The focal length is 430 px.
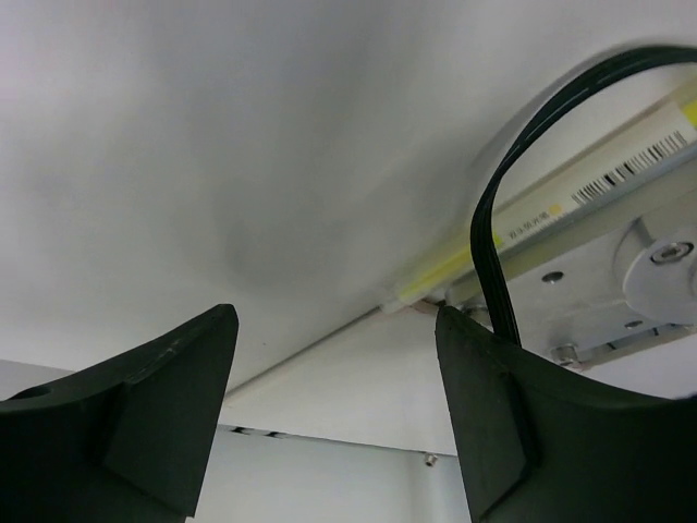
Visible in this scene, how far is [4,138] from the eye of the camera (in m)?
0.095

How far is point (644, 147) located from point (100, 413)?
0.121 metres

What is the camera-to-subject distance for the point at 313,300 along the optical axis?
0.165m

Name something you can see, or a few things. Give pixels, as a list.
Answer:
- black cable (486, 216)

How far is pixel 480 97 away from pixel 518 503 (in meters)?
0.082

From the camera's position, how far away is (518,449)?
0.257ft

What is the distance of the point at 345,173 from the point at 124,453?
0.252 feet

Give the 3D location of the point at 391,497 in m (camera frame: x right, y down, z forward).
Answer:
(0.039, 0.226, 0.416)

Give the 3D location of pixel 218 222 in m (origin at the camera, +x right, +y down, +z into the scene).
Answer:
(-0.038, -0.013, 0.123)

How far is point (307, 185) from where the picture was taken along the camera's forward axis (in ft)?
0.364

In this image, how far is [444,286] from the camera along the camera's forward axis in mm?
147

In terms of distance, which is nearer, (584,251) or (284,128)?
(284,128)

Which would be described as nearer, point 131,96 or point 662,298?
point 131,96

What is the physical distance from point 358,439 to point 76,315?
9.69 inches

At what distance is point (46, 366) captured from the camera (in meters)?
0.218

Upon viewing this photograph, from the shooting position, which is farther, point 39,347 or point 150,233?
point 39,347

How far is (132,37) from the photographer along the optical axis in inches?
3.02

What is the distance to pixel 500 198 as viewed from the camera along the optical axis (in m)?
0.117
